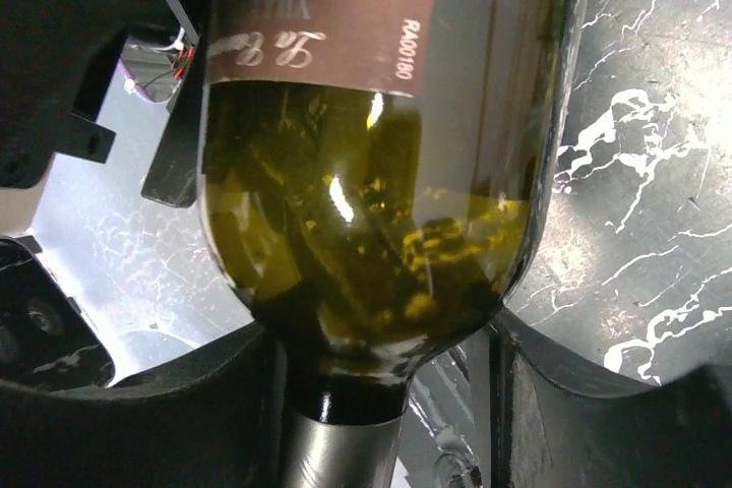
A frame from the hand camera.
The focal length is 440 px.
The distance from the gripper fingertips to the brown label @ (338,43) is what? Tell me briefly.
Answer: approx 9.3 centimetres
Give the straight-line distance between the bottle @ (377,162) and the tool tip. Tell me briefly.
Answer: Close to 8.2 centimetres.
